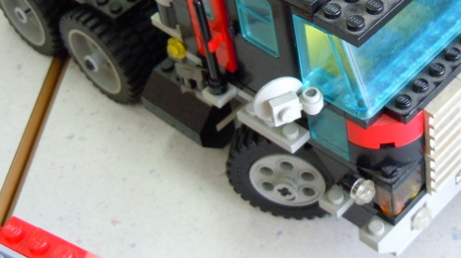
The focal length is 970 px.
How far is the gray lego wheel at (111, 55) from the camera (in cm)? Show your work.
Opposite edges: (68, 11), (139, 98)
True size ≈ 4.4 cm
Size in pixels = √((139 - 68)² + (98 - 11)²) = 112 px
Depth = focal length · true size / size in pixels = 970 · 4.4 / 112 = 38.1 cm
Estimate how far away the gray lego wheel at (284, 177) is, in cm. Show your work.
Opposite edges: (229, 147), (331, 183)
True size ≈ 3.6 cm
Size in pixels = √((331 - 229)² + (183 - 147)²) = 108 px
Depth = focal length · true size / size in pixels = 970 · 3.6 / 108 = 32.3 cm
